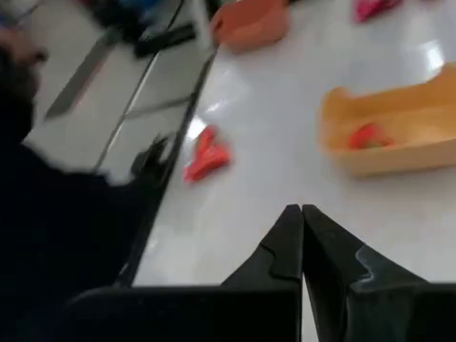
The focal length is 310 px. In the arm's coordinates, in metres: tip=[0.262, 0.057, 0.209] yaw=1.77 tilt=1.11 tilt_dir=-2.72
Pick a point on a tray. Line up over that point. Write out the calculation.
Tray: pixel (403, 118)
Going straight down, the gripper lands: below the image
Error right in the image ≈ 0.073 m
Error up in the image ≈ 0.231 m
Image right, in the arm's axes = (cos(yaw), sin(yaw)) = (cos(1.77), sin(1.77)) = (-0.198, 0.980)
Image up, in the arm's axes = (-sin(yaw), cos(yaw)) = (-0.980, -0.198)
Move = error right · image right + error up · image up = 0.073 · (-0.198, 0.980) + 0.231 · (-0.980, -0.198) = (-0.241, 0.026) m
New position = tip + move = (0.262, 0.057) + (-0.241, 0.026) = (0.021, 0.083) m
Length of the move = √((-0.241)² + 0.026²) = 0.242 m
Lined up already (within 0.02 m)? 0.242 ≥ 0.02, so no
